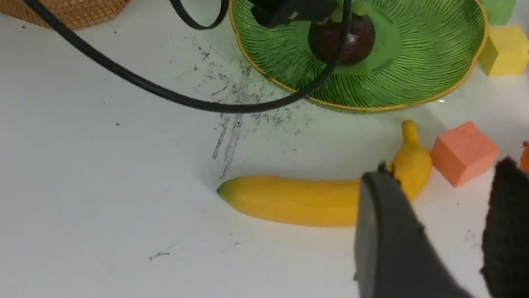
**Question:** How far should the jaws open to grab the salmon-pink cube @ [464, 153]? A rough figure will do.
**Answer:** approx. 5 cm

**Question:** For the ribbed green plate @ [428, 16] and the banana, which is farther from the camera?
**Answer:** the ribbed green plate

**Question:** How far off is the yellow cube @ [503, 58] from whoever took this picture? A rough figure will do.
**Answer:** approx. 57 cm

